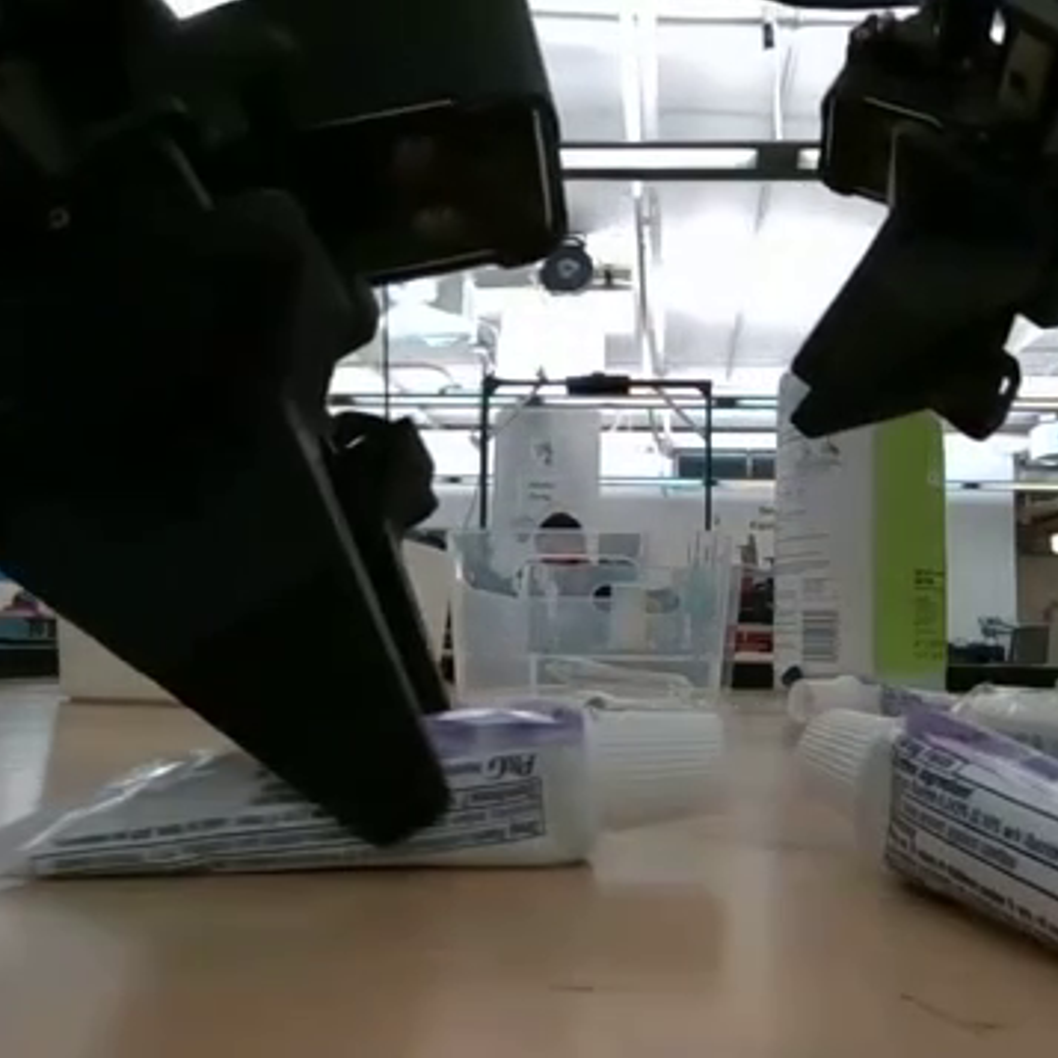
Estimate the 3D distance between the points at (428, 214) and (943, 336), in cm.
21.2
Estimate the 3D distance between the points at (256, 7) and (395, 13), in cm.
2.3
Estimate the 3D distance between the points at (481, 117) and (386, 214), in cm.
2.9
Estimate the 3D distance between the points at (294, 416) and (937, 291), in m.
0.21
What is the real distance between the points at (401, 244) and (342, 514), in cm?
5.3
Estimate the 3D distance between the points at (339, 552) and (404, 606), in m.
0.05
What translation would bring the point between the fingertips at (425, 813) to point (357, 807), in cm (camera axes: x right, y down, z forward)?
-0.5, -0.6, -1.8
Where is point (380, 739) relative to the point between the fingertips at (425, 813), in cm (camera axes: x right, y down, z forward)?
-0.2, -1.5, -1.7
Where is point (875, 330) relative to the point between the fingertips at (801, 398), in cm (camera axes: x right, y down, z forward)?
1.8, -1.7, -2.1
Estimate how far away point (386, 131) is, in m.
0.16
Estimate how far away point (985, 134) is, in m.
0.28
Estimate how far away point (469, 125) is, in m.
0.16
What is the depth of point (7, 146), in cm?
11.3
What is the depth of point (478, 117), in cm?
15.8
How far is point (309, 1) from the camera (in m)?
0.16
